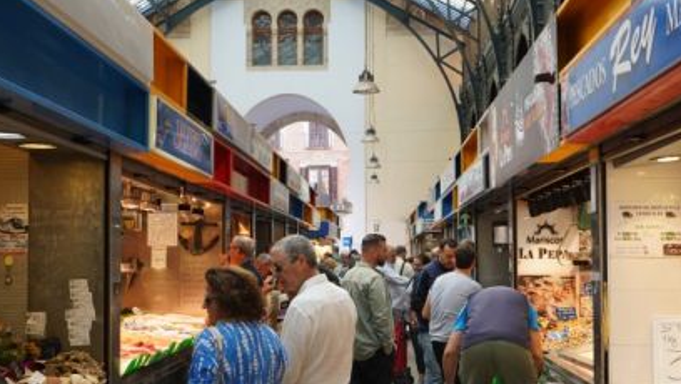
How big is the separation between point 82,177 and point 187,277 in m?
4.33

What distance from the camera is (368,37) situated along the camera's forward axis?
1076 inches

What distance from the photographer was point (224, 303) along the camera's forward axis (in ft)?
11.4

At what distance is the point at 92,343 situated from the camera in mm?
5085

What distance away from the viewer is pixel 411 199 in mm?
27642

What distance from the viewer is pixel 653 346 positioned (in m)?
4.88

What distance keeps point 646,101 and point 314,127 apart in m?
42.1

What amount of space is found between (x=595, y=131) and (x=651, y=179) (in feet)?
3.05

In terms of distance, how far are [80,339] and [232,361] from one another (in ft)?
6.86

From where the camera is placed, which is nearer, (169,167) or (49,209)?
(49,209)

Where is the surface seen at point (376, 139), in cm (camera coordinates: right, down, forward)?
(109, -159, 2519)

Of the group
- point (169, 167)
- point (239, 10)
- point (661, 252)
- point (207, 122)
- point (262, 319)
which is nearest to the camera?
point (262, 319)

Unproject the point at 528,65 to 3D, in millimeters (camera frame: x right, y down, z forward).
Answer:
(1364, -914, 6026)

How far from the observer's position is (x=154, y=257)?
7636mm

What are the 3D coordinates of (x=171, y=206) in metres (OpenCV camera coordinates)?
(-1.64, 0.14, 8.03)

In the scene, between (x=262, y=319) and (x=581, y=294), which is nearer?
(x=262, y=319)

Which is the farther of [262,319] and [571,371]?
[571,371]

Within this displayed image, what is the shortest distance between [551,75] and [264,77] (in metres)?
22.6

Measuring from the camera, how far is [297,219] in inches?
662

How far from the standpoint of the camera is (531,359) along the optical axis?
5614 millimetres

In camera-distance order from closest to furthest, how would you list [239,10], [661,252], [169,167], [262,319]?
[262,319] < [661,252] < [169,167] < [239,10]

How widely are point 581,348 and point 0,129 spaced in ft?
16.4

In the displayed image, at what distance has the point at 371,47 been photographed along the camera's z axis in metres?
27.4
